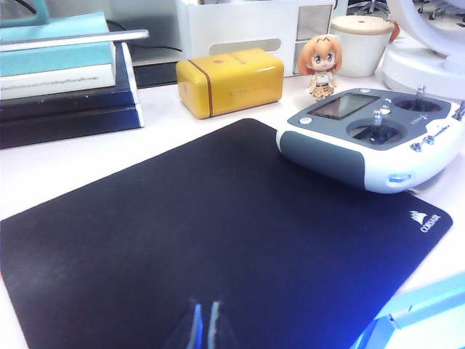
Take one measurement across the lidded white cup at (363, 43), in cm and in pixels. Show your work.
True size: about 10.6 cm
Edges: (363, 16), (363, 76)
Size in pixels = 76 - 16 = 60 px
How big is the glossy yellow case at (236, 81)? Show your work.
True size: about 15.5 cm
Edges: (178, 91), (283, 74)
Size in pixels = sqrt((283 - 178)^2 + (91 - 74)^2) = 106 px
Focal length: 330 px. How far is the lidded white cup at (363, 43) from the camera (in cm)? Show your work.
Depth = focal length * true size / size in pixels = 330 * 10.6 / 60 = 58.3 cm
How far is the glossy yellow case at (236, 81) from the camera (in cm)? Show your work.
Depth = focal length * true size / size in pixels = 330 * 15.5 / 106 = 48.3 cm
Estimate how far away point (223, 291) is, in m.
0.24
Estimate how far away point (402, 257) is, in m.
0.26
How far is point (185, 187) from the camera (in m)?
0.33
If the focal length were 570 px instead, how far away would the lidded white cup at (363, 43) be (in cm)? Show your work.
Depth = focal length * true size / size in pixels = 570 * 10.6 / 60 = 100.7 cm
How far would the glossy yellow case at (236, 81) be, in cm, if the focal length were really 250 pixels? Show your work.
Depth = focal length * true size / size in pixels = 250 * 15.5 / 106 = 36.6 cm
